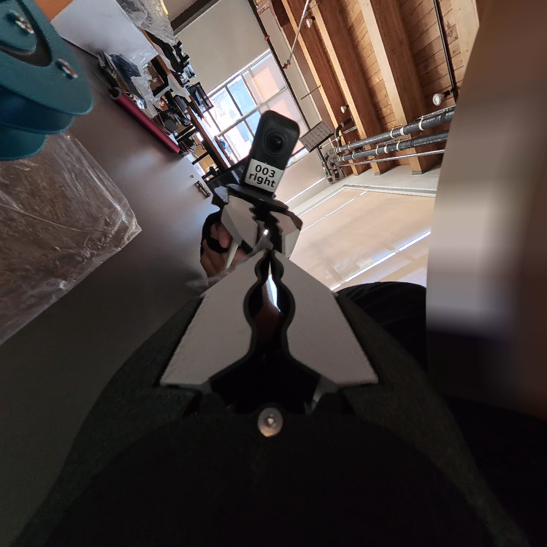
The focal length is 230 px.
depth diff the dark table near <165, 228> - the blue metal machine near <32, 85>:
20.7 centimeters.
the point at <140, 120> z distance from camera:
39.3 centimeters.
the point at <163, 204> vs the point at <248, 212> nearer:
The point at <248, 212>.
the dark table near <165, 228> to the blue metal machine near <32, 85> dist:
21.5 centimeters.
camera range to the point at <343, 69>:
384.2 centimeters.
